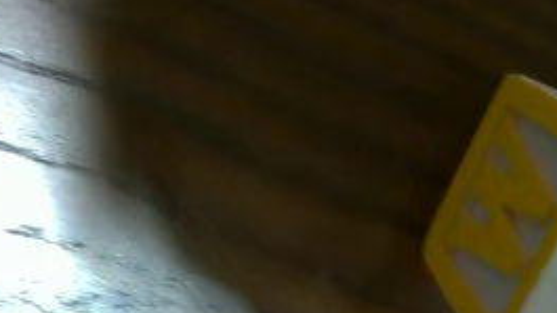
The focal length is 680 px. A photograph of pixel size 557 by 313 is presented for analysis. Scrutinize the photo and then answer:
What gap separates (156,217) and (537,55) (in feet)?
0.186

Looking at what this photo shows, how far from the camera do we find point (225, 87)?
0.299ft

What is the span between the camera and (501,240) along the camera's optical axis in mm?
81

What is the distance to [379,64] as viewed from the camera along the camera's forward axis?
9.1 centimetres

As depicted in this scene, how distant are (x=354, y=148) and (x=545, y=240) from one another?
32mm

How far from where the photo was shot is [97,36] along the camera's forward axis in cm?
8.7

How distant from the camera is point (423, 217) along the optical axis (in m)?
0.100

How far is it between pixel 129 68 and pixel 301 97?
0.070 ft

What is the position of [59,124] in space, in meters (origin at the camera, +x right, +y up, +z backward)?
(-0.026, 0.004, -0.091)

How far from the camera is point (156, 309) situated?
4.00 inches

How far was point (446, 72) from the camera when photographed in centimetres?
9.2

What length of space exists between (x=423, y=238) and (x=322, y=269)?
0.052 ft

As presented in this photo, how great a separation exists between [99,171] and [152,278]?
17 millimetres

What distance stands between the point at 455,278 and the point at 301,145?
2.8cm

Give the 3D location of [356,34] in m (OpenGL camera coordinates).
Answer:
(0.010, 0.016, -0.090)

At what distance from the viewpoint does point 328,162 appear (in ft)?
0.314

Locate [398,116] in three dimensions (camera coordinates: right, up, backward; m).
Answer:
(0.017, 0.006, -0.094)

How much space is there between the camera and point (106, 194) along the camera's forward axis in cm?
9.5

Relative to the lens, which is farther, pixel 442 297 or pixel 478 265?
pixel 442 297
